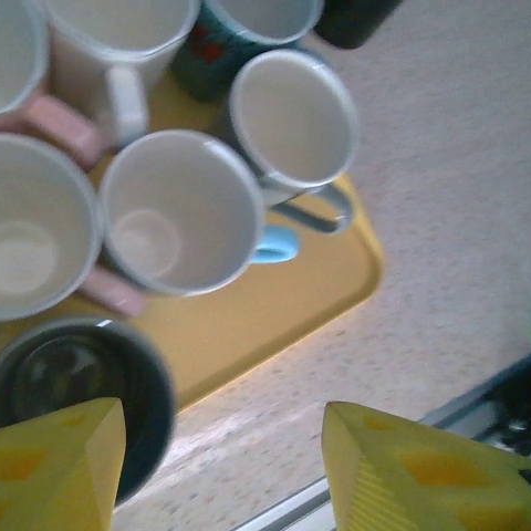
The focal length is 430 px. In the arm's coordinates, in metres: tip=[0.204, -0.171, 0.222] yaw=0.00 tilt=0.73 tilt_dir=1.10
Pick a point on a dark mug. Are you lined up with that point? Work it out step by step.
Dark mug: at (68, 382)
Going straight down, the gripper lands at: (106, 364)
Gap right in the image ≈ -0.023 m
Gap up in the image ≈ -0.011 m
Image right, in the arm's axes = (cos(yaw), sin(yaw)) = (cos(0.00), sin(0.00)) = (1.000, 0.000)
Image up, in the arm's axes = (-sin(yaw), cos(yaw)) = (0.000, 1.000)
Move = gap right · image right + gap up · image up = -0.023 · (1.000, 0.000) + (-0.011) · (0.000, 1.000) = (-0.023, -0.011) m
Target = tip + move = (0.204, -0.171) + (-0.023, -0.011) = (0.181, -0.182) m
Length of the move = √((-0.023)² + (-0.011)²) = 0.025 m
Lined up (within 0.02 m)? 0.025 ≥ 0.02, so no
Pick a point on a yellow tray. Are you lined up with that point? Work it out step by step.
Yellow tray: at (228, 344)
Going straight down, the gripper lands at: (106, 364)
Gap right in the image ≈ 0.088 m
Gap up in the image ≈ 0.013 m
Image right, in the arm's axes = (cos(yaw), sin(yaw)) = (cos(0.00), sin(0.00)) = (1.000, 0.000)
Image up, in the arm's axes = (-sin(yaw), cos(yaw)) = (0.000, 1.000)
Move = gap right · image right + gap up · image up = 0.088 · (1.000, 0.000) + 0.013 · (0.000, 1.000) = (0.088, 0.013) m
Target = tip + move = (0.204, -0.171) + (0.088, 0.013) = (0.292, -0.158) m
Length of the move = √(0.088² + 0.013²) = 0.089 m
Lined up (within 0.02 m)? 0.089 ≥ 0.02, so no
